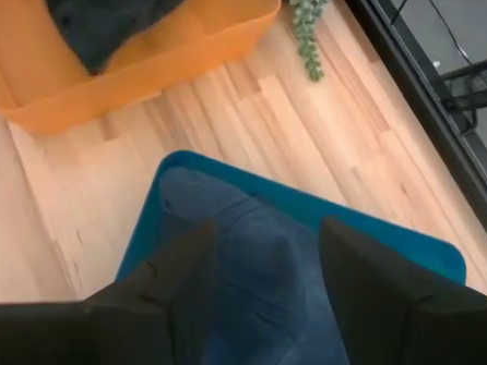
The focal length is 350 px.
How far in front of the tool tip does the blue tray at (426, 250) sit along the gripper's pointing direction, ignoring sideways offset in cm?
15.4 cm.
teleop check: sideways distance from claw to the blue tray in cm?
Right by 14.5 cm.
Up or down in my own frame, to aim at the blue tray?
Down.
